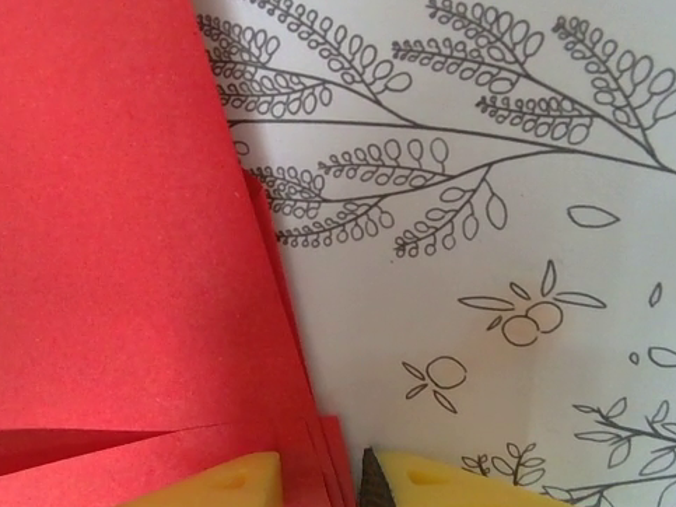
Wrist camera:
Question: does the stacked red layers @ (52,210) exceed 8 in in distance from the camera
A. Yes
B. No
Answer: B

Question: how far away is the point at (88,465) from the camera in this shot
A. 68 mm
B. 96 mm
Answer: B

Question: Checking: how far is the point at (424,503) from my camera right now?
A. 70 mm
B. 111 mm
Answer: A

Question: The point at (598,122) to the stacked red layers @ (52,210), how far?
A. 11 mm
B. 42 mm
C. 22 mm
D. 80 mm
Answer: D

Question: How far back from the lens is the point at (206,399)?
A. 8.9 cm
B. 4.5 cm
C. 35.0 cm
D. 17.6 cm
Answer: A

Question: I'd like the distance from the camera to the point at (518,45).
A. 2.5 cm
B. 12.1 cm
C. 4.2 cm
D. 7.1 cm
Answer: D

